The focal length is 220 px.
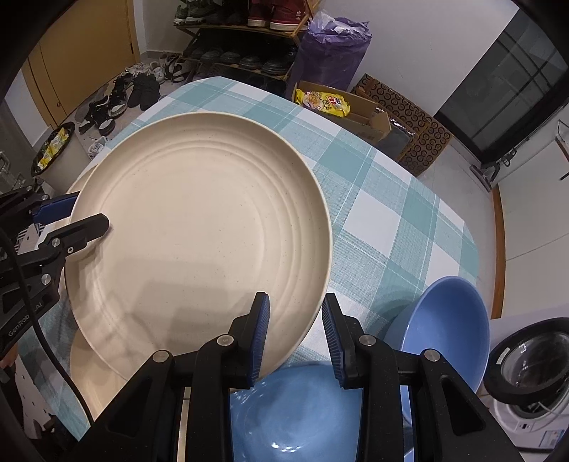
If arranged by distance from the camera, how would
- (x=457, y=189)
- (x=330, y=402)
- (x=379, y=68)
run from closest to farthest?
1. (x=330, y=402)
2. (x=379, y=68)
3. (x=457, y=189)

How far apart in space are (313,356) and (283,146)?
0.21 m

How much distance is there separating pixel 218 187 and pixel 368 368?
152 mm

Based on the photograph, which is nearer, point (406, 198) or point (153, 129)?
point (153, 129)

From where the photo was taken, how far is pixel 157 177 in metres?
0.15

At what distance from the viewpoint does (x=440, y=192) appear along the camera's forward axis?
3.360 feet

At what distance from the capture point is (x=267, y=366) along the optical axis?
11.1cm

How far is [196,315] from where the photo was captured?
0.13 meters

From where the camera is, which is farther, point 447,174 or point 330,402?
point 447,174

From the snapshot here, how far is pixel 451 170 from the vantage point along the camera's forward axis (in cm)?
114.4

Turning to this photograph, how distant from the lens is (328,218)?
13.7cm

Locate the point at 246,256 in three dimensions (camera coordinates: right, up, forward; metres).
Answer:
(-0.033, -0.007, 0.148)

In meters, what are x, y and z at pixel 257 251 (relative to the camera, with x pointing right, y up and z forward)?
(-0.026, -0.004, 0.150)

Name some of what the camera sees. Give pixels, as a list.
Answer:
- washing machine (526,373)

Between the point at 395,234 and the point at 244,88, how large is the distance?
14.96 inches

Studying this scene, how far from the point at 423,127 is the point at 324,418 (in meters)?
1.06

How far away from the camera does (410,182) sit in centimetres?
33.3

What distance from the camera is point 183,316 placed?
12.7 centimetres
